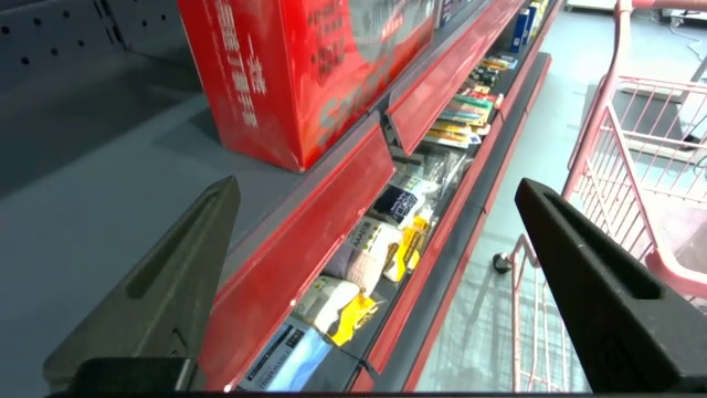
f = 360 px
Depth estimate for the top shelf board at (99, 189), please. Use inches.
8.5

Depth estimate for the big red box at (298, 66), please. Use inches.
6.8

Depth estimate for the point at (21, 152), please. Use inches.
9.6

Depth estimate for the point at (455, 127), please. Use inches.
38.6

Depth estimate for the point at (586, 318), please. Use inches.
3.6

